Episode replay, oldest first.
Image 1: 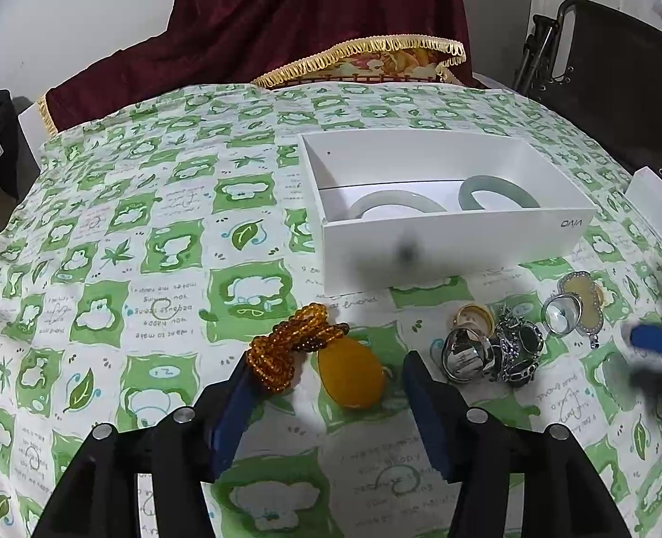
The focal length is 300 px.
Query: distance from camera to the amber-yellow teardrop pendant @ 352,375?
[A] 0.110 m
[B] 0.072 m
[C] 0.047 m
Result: [A] 0.110 m
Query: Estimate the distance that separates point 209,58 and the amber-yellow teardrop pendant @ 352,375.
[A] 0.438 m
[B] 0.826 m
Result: [A] 0.438 m
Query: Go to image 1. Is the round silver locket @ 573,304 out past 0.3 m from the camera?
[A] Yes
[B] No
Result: [B] No
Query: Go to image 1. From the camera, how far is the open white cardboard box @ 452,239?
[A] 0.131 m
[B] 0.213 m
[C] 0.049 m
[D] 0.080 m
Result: [A] 0.131 m
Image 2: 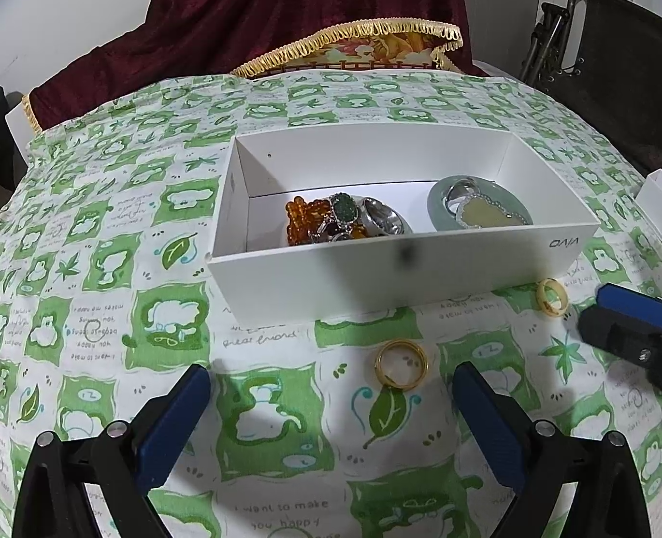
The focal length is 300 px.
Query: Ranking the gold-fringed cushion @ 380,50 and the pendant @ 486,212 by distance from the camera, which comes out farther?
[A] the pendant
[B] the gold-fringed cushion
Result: [B] the gold-fringed cushion
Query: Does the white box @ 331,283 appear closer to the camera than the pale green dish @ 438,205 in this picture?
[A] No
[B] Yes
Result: [B] Yes
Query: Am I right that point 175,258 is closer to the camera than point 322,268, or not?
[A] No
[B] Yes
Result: [A] No
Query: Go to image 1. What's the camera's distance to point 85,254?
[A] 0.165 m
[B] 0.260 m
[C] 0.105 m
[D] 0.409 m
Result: [A] 0.165 m
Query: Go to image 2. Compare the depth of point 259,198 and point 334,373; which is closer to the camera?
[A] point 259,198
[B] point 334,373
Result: [B] point 334,373
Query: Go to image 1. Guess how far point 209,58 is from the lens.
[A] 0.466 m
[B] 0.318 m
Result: [B] 0.318 m
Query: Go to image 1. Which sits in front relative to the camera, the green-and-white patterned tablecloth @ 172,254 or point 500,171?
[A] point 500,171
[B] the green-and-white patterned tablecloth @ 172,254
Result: [B] the green-and-white patterned tablecloth @ 172,254
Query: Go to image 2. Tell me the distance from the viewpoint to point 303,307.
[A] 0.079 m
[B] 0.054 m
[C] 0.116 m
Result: [C] 0.116 m
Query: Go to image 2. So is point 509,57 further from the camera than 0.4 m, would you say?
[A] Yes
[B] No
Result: [A] Yes
